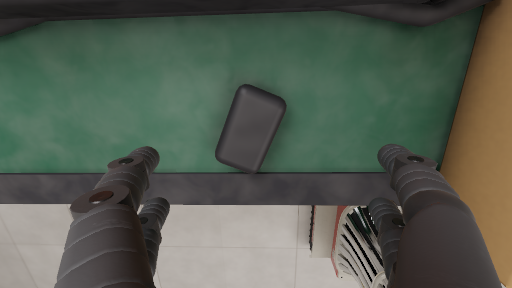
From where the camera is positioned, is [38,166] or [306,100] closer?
[306,100]

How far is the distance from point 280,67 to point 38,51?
0.275 m

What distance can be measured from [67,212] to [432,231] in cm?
170.6

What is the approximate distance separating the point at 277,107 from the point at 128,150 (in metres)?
0.202

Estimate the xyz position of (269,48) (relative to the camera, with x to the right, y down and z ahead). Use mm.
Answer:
(15, -103, 225)

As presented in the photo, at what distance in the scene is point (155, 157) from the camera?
12.4cm

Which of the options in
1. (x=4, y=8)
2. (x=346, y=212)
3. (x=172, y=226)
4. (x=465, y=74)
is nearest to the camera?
(x=4, y=8)

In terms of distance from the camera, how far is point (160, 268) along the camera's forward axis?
135.7 cm

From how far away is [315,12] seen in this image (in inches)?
8.34

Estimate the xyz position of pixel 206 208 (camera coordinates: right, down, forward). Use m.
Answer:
(-0.283, 0.369, 1.187)

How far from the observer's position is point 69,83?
0.246 m

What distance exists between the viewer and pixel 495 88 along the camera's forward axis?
0.192m

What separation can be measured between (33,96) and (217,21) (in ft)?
0.799

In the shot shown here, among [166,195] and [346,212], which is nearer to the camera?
[166,195]

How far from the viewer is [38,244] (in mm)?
1330

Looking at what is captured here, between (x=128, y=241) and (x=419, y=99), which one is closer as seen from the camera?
(x=128, y=241)

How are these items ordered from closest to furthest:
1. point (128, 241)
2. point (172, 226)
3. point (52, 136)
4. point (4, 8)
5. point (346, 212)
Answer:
point (128, 241), point (4, 8), point (52, 136), point (346, 212), point (172, 226)

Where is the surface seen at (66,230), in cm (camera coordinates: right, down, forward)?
(-117.2, 53.5, 128.2)

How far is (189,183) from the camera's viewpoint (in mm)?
278

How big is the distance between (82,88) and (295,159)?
0.892 feet

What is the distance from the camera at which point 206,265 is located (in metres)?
1.333

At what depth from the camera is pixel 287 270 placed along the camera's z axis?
131.9 cm

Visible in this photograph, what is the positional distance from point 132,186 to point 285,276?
5.001ft
